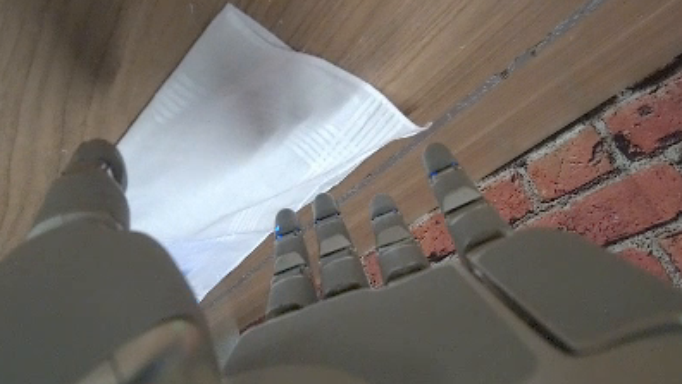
Q1. What's the depth of the handkerchief at <241, 135> in this frame (inches)?
A1. 9.2 inches

Q2. Find the depth of the surface at <142, 74>. [inches]
A2. 6.4 inches

Q3. How far is the surface at <591, 24> from where the picture was taken (inches)?
A3. 12.7 inches

Q4. Depth ordering question: the surface at <465, 133> in front of the surface at <675, 192> relative to the camera? Return a boolean.
A4. true

